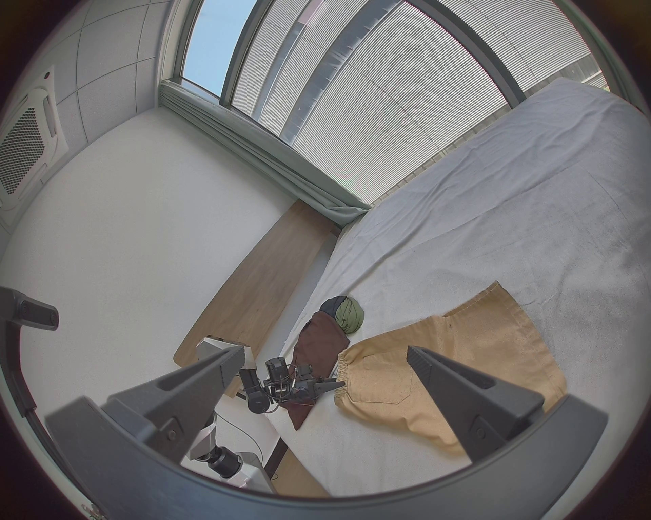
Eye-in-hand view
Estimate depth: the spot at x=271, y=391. around 15.1 inches
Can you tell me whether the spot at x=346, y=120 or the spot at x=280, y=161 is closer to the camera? the spot at x=346, y=120
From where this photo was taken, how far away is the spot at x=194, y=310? around 33.2 inches
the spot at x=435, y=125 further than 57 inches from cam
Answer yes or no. no
